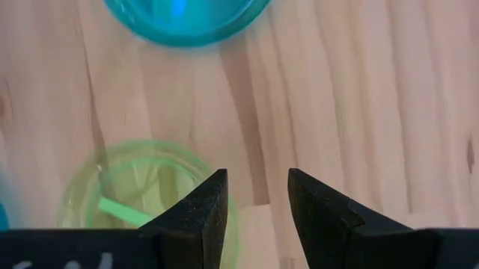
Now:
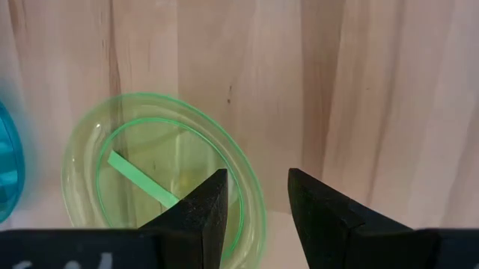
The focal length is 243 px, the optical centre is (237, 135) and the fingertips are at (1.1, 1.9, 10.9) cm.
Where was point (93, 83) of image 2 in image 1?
[79, 144]
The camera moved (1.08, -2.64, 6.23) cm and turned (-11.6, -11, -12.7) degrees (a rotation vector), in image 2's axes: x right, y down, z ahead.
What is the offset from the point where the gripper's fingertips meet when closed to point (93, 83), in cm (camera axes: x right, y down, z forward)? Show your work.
Match in image 1: (79, 144)
Lens distortion: small
Without the rotation = (79, 144) rotated by (11.6, 11, 12.7) degrees = (142, 68)
Shift in x = 142 − 93 = 49 px
Pixels from centre = 142 − 237 = -95 px
Depth = (focal length × move right − pixels from centre × move ahead) ÷ shift = (243 × 1.08 − (-95) × 6.23) ÷ 49 = (262.44 − (-591.85)) ÷ 49 = 854.29 ÷ 49 = 17.4 cm
Right of the camera = (x − centre x) × depth ÷ focal length = (93 − 237) × 17.4 ÷ 243 = -10.3 cm
Down from the camera = (y − centre y) × depth ÷ focal length = (83 − 135) × 17.4 ÷ 243 = -3.7 cm
Offset = (right, down, depth) − fingertips = (-10.3, -3.7, 17.4) − (1.1, 1.9, 10.9) = (-11.4, -5.6, 6.5) cm
Between the fingers? no
